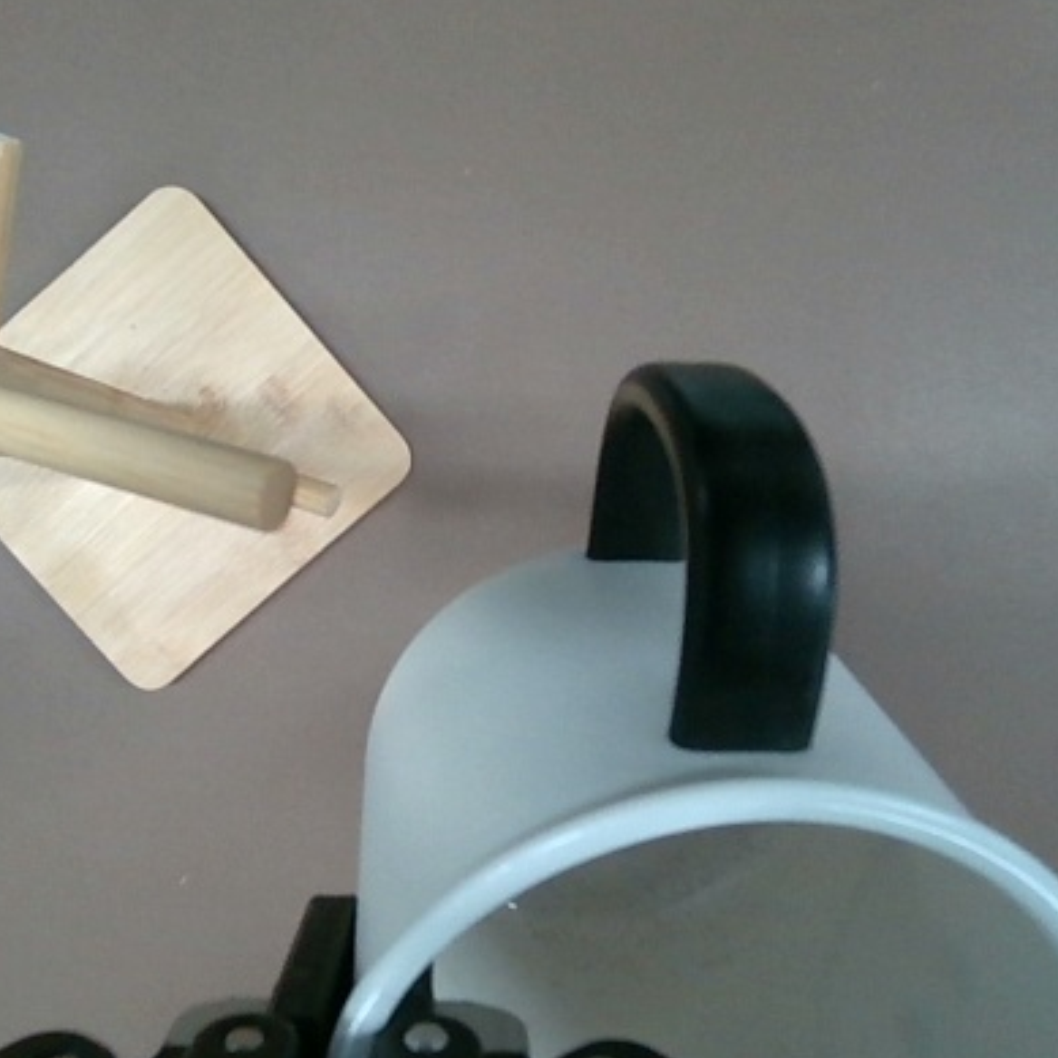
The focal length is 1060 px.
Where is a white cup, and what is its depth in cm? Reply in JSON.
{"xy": [798, 923], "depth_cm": 18.5}
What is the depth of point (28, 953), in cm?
48.0
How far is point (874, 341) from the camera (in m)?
0.466
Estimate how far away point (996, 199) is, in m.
0.462
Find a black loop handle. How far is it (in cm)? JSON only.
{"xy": [708, 463], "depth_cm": 11.2}
